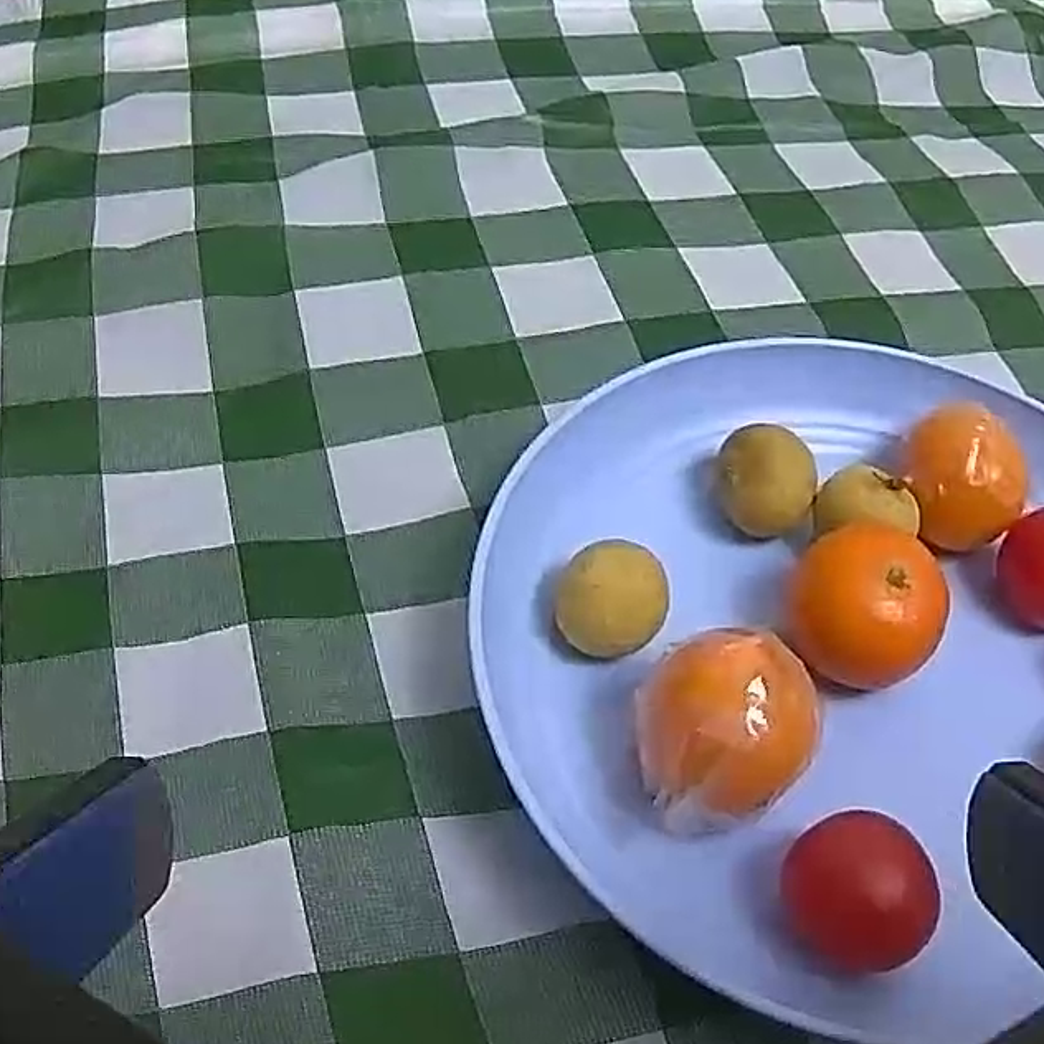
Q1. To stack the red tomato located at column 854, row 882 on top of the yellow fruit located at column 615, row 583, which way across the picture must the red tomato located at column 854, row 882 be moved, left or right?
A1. left

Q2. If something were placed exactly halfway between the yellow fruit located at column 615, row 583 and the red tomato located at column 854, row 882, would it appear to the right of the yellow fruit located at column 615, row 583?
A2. yes

